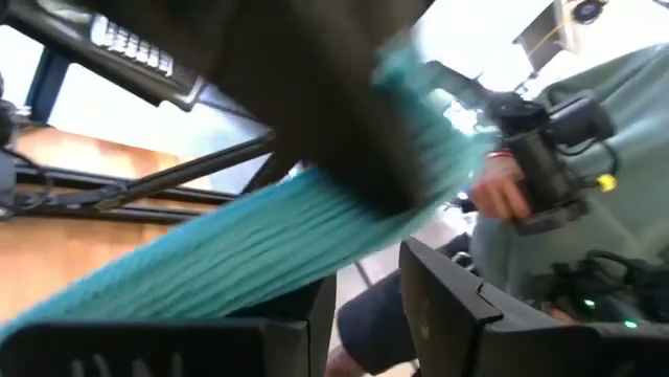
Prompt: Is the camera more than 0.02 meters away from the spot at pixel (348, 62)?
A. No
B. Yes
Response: B. Yes

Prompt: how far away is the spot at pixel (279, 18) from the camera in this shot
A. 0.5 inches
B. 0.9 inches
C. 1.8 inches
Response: C. 1.8 inches

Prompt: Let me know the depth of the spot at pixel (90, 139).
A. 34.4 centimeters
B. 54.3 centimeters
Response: B. 54.3 centimeters

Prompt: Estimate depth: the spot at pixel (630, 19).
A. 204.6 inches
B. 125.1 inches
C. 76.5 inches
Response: B. 125.1 inches

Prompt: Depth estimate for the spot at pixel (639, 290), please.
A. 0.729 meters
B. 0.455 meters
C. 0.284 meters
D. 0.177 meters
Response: B. 0.455 meters

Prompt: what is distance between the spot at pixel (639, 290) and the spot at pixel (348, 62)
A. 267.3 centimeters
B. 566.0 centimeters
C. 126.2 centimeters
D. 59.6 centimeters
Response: D. 59.6 centimeters

